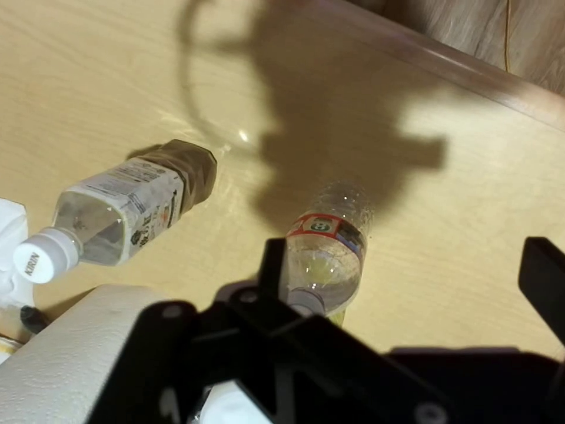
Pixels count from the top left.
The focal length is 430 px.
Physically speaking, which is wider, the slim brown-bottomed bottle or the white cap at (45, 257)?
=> The slim brown-bottomed bottle
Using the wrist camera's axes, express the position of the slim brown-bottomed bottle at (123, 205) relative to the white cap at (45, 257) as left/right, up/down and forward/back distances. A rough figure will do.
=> 0.03 m to the right, 0.03 m up, 0.05 m forward
